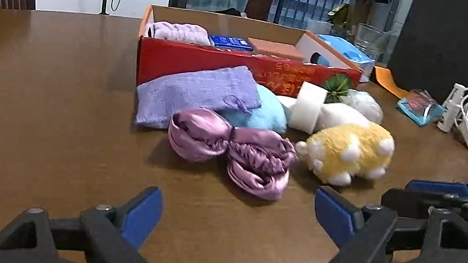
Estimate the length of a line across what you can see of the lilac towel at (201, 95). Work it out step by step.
Physical size ≈ 13.5 cm
Edge pixels: (136, 107), (258, 85)
Size in pixels = sqrt((258 - 136)^2 + (107 - 85)^2) = 124 px
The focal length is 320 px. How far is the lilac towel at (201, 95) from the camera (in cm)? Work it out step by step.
Depth = focal length * physical size / size in pixels = 320 * 13.5 / 124 = 34.8 cm
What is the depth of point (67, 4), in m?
1.626
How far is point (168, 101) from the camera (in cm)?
32.7
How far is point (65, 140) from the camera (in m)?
0.275
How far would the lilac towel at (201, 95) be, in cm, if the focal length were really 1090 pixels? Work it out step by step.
Depth = focal length * physical size / size in pixels = 1090 * 13.5 / 124 = 118.7 cm
